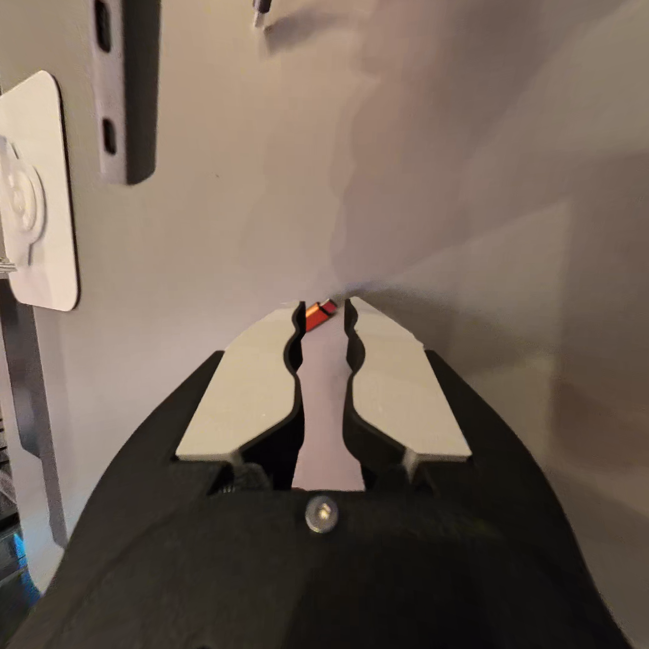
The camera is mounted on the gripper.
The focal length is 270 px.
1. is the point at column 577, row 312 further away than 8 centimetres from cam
Yes
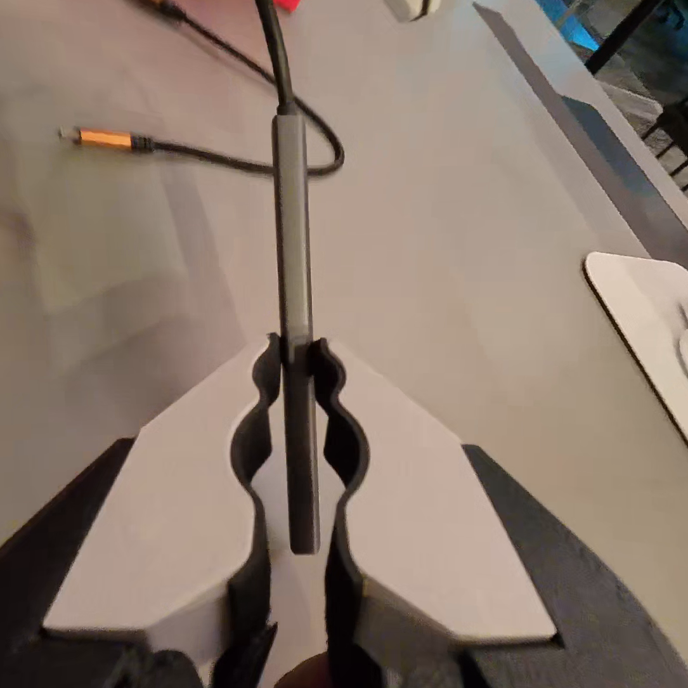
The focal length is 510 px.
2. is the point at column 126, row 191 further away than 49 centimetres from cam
No
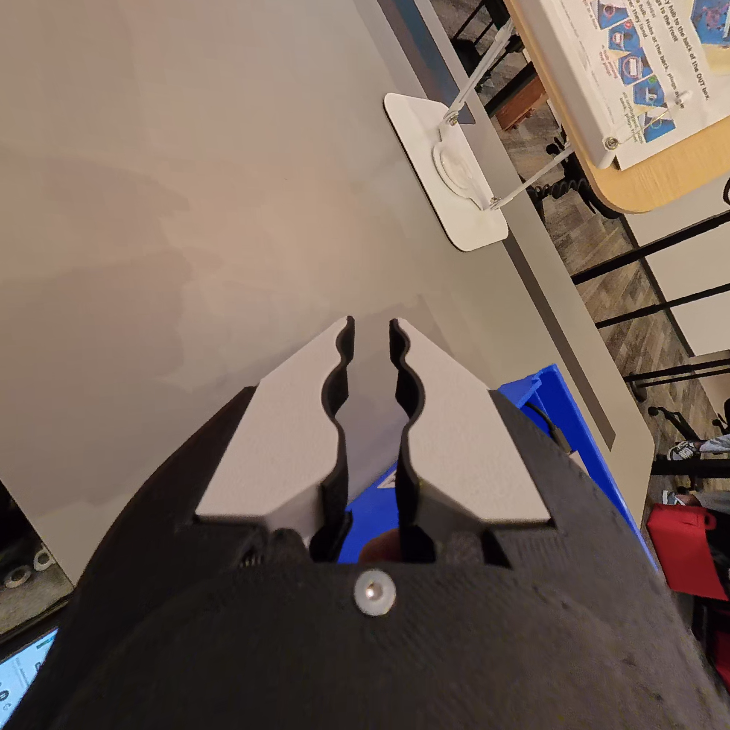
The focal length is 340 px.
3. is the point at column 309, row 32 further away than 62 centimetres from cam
No
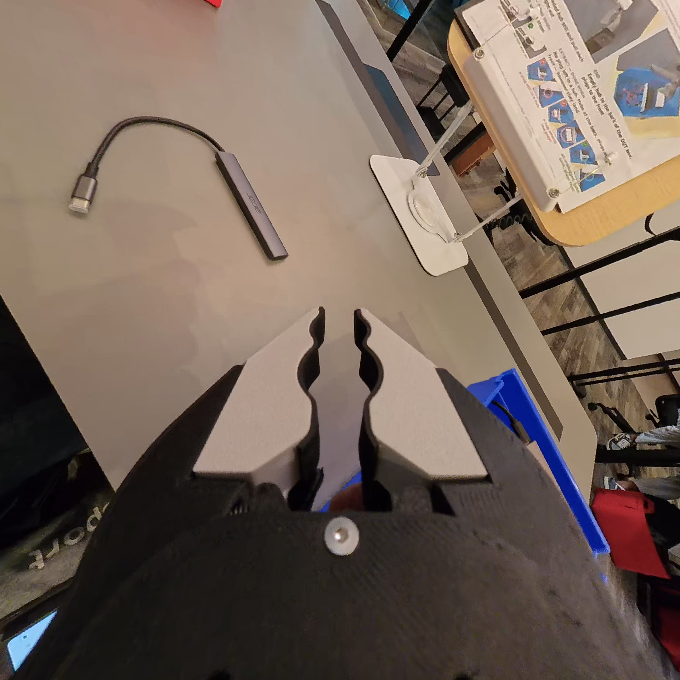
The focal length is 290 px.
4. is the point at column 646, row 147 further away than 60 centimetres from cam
No
